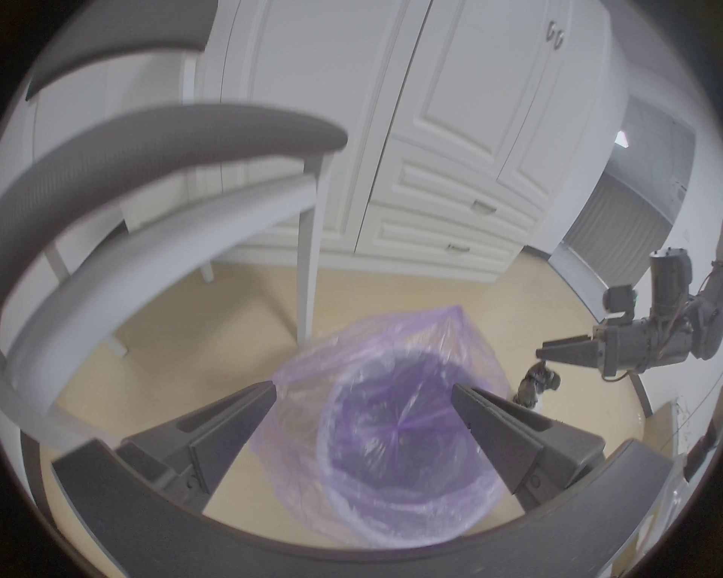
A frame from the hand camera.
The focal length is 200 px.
The actual distance between the point at (443, 254) and the point at (241, 290) is close to 71.3 cm.
From the viewpoint of this photo, the point at (402, 254) is 68.7 cm away.
The estimated depth of the point at (333, 230) from the camera is 57.1 cm.
